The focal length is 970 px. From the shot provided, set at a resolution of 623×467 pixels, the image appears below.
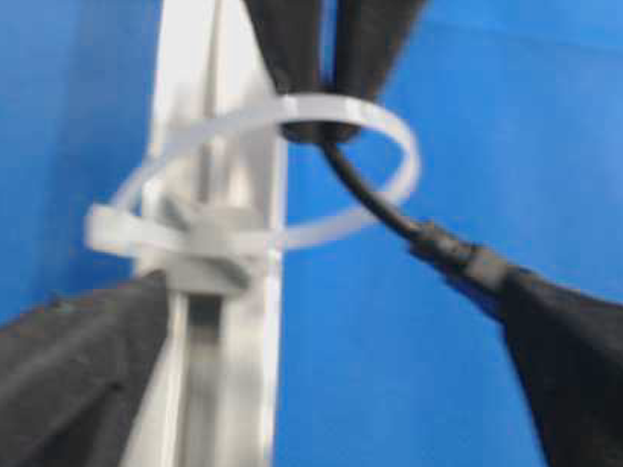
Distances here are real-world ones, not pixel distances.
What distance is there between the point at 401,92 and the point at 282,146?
0.283ft

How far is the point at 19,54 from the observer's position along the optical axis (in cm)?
24.2

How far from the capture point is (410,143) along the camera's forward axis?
0.163 m

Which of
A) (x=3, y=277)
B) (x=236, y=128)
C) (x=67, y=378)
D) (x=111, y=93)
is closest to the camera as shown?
(x=67, y=378)

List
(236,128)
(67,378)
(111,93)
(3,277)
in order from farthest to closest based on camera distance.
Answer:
(111,93), (3,277), (236,128), (67,378)

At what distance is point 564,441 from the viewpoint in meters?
0.133

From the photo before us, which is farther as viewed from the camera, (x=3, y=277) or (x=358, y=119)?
(x=3, y=277)

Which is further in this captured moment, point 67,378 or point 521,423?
point 521,423

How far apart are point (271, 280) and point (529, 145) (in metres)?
0.118

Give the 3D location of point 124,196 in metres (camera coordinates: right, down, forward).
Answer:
(-0.029, -0.006, 0.149)

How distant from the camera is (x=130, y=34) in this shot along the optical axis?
0.252 metres

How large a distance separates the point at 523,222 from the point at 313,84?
121 mm

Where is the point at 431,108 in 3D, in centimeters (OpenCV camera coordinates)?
(3.2, -3.3, 26.0)

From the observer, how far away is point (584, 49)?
0.284m

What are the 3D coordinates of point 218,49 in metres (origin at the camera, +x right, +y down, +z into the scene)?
(-0.019, -0.038, 0.200)

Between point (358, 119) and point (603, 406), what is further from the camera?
point (358, 119)

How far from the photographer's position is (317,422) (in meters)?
0.209

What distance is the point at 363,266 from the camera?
0.231 metres

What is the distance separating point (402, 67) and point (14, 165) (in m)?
0.106

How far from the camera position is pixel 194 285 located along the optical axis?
0.160 metres

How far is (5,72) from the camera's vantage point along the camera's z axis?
0.238m

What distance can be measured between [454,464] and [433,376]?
0.021 metres

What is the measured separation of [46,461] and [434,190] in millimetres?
143
